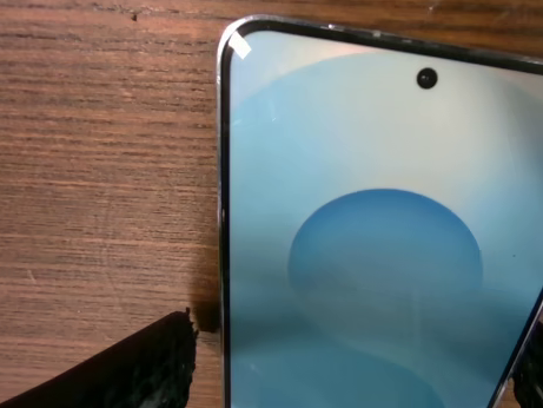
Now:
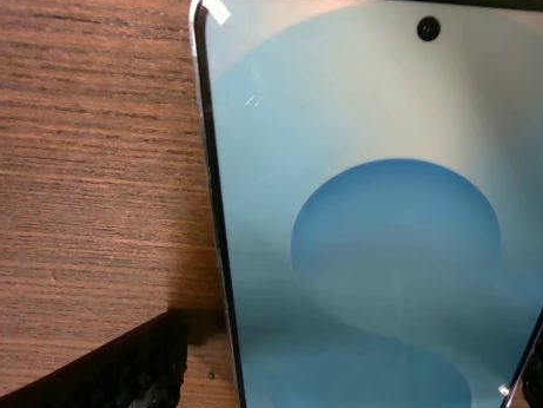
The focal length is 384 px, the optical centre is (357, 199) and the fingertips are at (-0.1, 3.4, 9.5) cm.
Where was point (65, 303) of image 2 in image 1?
[46, 302]
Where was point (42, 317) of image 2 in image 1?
[27, 316]
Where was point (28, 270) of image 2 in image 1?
[11, 270]
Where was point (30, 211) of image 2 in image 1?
[9, 214]
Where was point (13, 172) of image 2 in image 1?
out of view
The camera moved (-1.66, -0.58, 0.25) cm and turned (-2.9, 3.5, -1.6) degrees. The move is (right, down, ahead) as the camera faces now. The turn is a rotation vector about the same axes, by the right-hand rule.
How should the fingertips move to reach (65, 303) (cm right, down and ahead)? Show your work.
In image 1: (46, 302)
Lens distortion: small
With the camera's turn undone = (46, 302) rotated by (2.9, -3.5, 1.6) degrees = (7, 277)
Shift in x = 7 − 65 = -58 px
Pixels from centre = 7 − 357 = -350 px
Depth = (focal length × move right − pixels from centre × move ahead) / shift = (384 × (-1.66) − (-350) × 0.25) / (-58) = (-637.44 − (-87.5)) / (-58) = -549.94 / (-58) = 9.5 cm
Right of the camera = (x − centre x) × depth / focal length = (65 − 357) × 9.5 / 384 = -7.2 cm
Down from the camera = (y − centre y) × depth / focal length = (303 − 199) × 9.5 / 384 = 2.6 cm
From the fingertips = (right, down, depth) − fingertips = (-7.2, 2.6, 9.5) − (-0.1, 3.4, 9.5) = (-7.1, -0.8, 0.0) cm
Between the fingers? no
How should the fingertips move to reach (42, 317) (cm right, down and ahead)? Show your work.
In image 1: (27, 316)
Lens distortion: small
With the camera's turn undone = (27, 316) rotated by (2.9, -3.5, 1.6) degrees = (-14, 291)
Shift in x = -14 − 42 = -56 px
Pixels from centre = -14 − 357 = -371 px
Depth = (focal length × move right − pixels from centre × move ahead) / shift = (384 × (-1.66) − (-371) × 0.25) / (-56) = (-637.44 − (-92.75)) / (-56) = -544.69 / (-56) = 9.7 cm
Right of the camera = (x − centre x) × depth / focal length = (42 − 357) × 9.7 / 384 = -8.0 cm
Down from the camera = (y − centre y) × depth / focal length = (317 − 199) × 9.7 / 384 = 3.0 cm
From the fingertips = (right, down, depth) − fingertips = (-8.0, 3.0, 9.7) − (-0.1, 3.4, 9.5) = (-7.9, -0.4, 0.2) cm
Between the fingers? no
